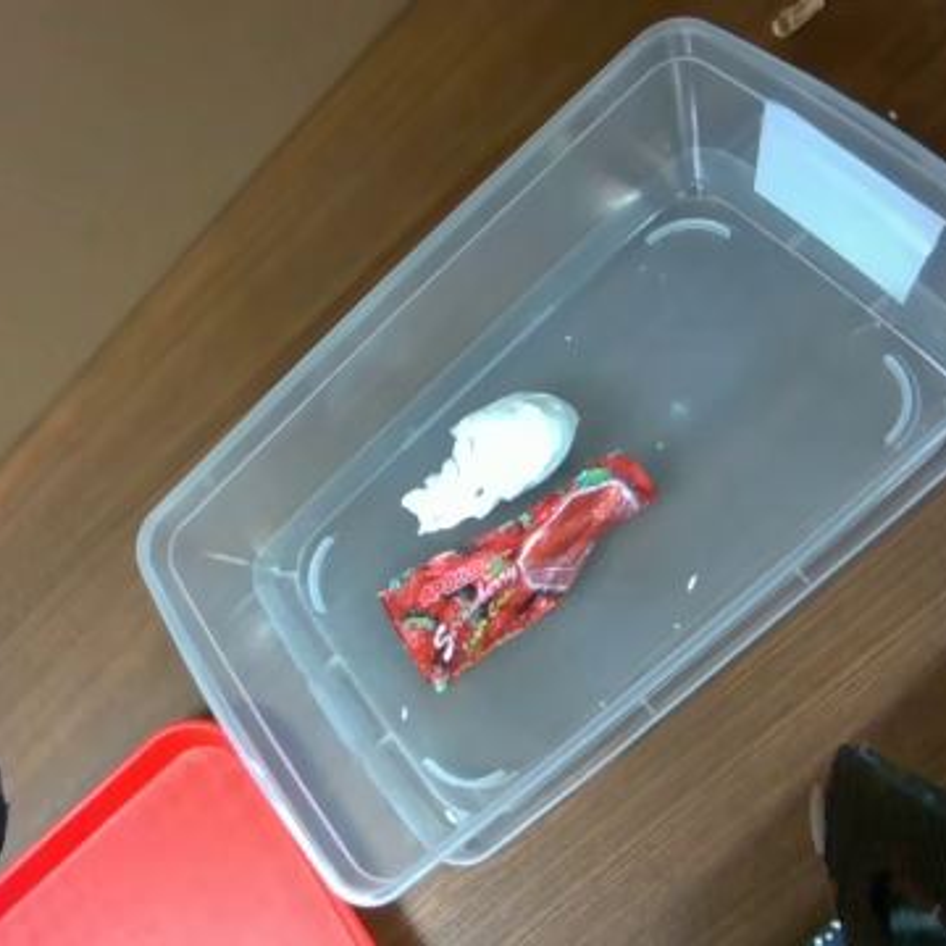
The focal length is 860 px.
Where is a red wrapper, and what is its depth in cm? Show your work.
Pixel: (484, 589)
Endpoints: (404, 645), (642, 471)
Size in the image = sqrt((642 - 404)^2 + (645 - 471)^2) = 295 px
Actual size ≈ 13.5 cm
Depth = focal length * actual size / size in the image = 860 * 13.5 / 295 = 39.4 cm
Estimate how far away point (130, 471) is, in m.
0.511
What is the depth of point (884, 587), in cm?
34.5
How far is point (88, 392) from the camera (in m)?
0.539
